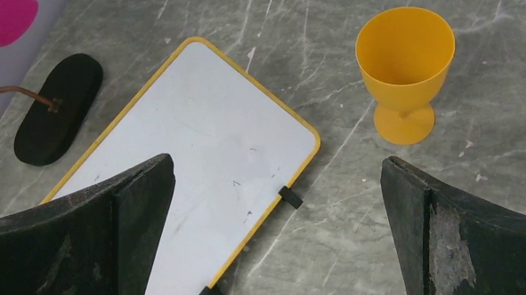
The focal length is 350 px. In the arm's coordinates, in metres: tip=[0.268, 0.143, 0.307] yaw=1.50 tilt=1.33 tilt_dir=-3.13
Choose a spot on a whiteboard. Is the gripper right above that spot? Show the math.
Whiteboard: at (237, 144)
Spot straight below the gripper: (364, 237)
Error right in the picture ≈ -0.136 m
Error up in the picture ≈ 0.104 m
Picture right, in the arm's axes = (cos(yaw), sin(yaw)) = (cos(1.50), sin(1.50)) = (0.071, 0.997)
Picture up, in the arm's axes = (-sin(yaw), cos(yaw)) = (-0.997, 0.071)
Move = error right * picture right + error up * picture up = -0.136 * (0.071, 0.997) + 0.104 * (-0.997, 0.071) = (-0.113, -0.128) m
New position = tip + move = (0.268, 0.143) + (-0.113, -0.128) = (0.155, 0.015) m
Distance to move = sqrt((-0.113)^2 + (-0.128)^2) = 0.171 m
Lined up (within 0.02 m)? 0.171 >= 0.02, so no
